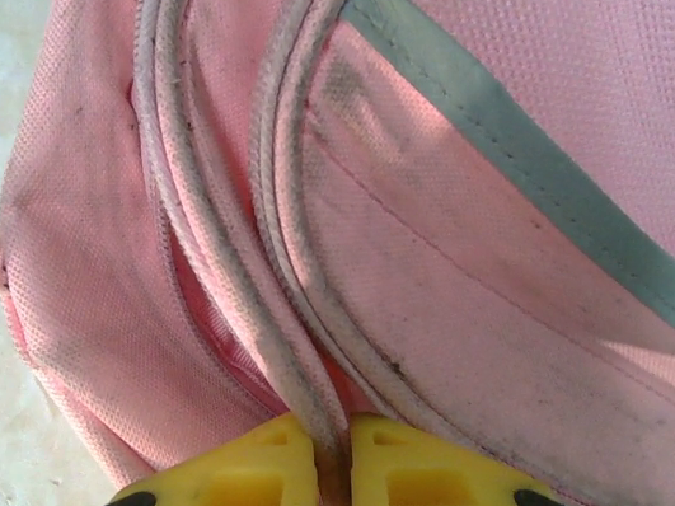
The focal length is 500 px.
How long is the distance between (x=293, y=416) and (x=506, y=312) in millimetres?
50

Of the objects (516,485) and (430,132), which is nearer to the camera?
(516,485)

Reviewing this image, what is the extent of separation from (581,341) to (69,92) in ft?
0.39

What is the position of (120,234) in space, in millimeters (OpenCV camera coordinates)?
(-44, -4, 100)

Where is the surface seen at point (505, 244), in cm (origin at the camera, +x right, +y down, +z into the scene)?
(3.4, -0.2, 10.3)

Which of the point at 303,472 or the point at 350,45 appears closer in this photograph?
the point at 303,472

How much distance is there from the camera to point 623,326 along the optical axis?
109mm

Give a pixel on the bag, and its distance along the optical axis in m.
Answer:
(495, 285), 0.106 m

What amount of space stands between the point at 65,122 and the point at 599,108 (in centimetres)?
10.9

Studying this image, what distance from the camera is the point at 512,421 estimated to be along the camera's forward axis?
0.347ft

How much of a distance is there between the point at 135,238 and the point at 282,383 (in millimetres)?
43

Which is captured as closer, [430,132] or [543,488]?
[543,488]

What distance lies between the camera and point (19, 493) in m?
0.15

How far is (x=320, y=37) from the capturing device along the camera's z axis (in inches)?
3.57

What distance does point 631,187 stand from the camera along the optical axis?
0.352 ft

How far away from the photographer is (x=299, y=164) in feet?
0.31

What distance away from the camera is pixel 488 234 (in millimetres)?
102

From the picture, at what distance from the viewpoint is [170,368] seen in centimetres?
9.6
